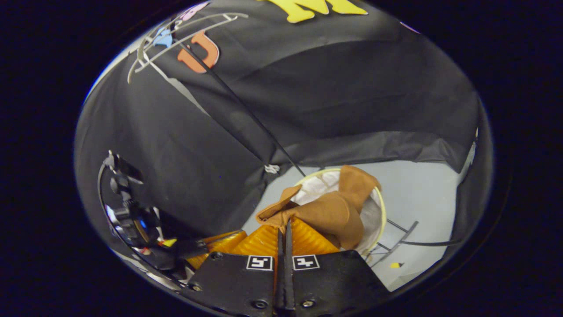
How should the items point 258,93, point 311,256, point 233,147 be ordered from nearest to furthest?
1. point 311,256
2. point 258,93
3. point 233,147

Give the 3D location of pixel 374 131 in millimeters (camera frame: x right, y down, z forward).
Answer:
(464, -174, 590)

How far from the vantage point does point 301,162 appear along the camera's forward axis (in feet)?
2.807

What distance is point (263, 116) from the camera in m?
0.701

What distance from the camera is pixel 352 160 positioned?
0.695 m

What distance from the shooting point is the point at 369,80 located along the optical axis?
383mm

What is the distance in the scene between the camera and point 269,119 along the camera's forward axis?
0.710m

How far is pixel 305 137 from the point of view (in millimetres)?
767

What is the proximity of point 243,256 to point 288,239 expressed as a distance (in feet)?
0.139

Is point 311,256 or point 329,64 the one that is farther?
point 329,64

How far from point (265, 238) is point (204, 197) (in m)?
1.190

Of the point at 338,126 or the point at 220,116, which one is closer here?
the point at 338,126

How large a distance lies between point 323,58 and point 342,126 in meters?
0.378

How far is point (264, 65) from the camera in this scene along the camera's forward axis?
0.449 meters

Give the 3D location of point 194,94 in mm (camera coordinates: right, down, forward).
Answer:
(-531, -461, 638)

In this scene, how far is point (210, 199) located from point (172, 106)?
90.6 centimetres

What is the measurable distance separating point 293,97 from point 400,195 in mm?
687

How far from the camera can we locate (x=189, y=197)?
37.15 inches

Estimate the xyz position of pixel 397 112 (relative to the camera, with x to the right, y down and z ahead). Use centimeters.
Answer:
(52.3, -25.7, 44.2)

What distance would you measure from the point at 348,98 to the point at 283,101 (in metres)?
0.288

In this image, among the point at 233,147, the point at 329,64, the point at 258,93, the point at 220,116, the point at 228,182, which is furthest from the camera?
the point at 228,182

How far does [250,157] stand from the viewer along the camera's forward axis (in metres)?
1.023

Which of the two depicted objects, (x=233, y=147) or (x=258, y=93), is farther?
(x=233, y=147)
